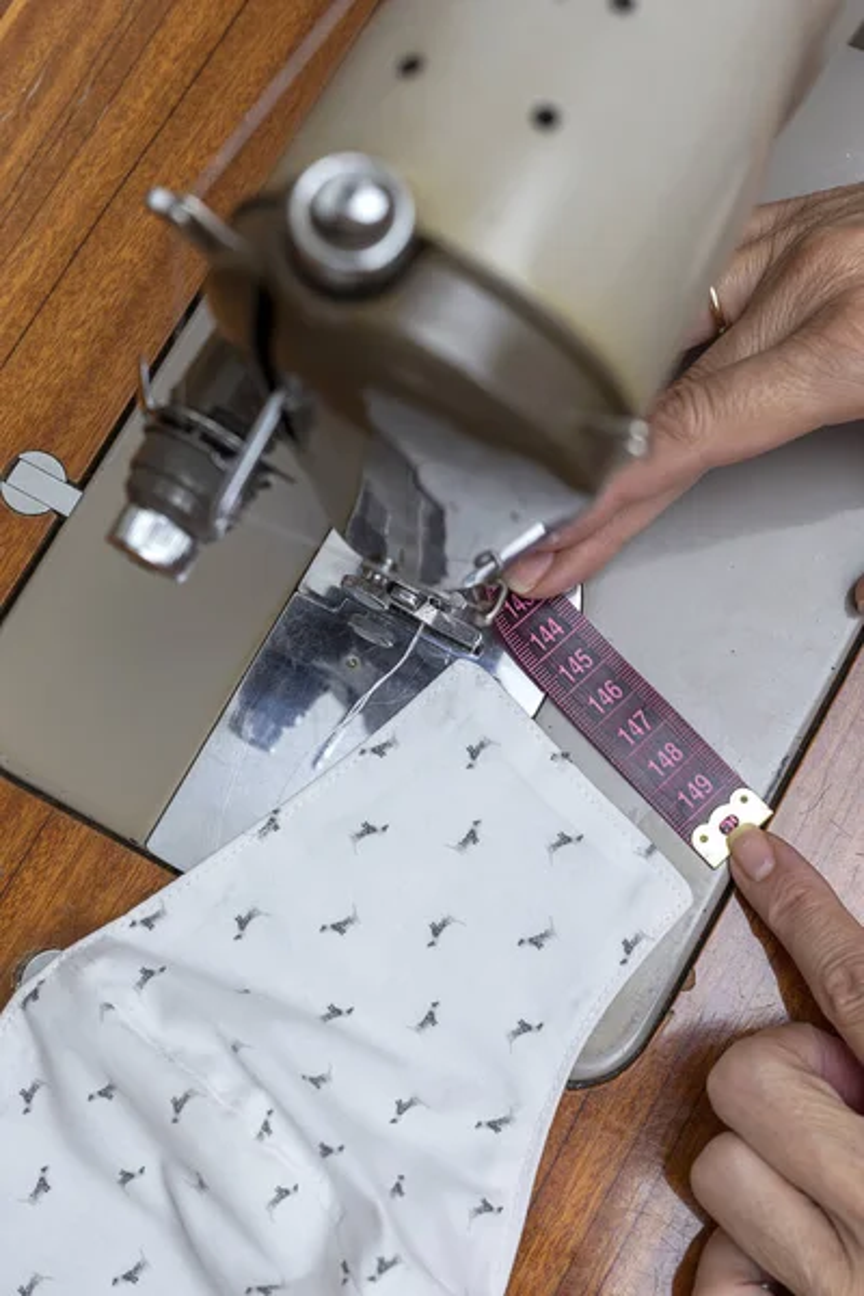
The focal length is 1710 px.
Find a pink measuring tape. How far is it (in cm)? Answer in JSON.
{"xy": [629, 724], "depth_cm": 39.8}
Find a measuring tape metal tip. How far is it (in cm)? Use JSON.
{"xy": [729, 824], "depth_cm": 39.8}
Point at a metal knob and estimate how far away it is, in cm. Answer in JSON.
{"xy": [351, 223], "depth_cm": 24.9}
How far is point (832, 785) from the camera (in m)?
0.406
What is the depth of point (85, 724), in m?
0.391
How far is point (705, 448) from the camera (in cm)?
36.7
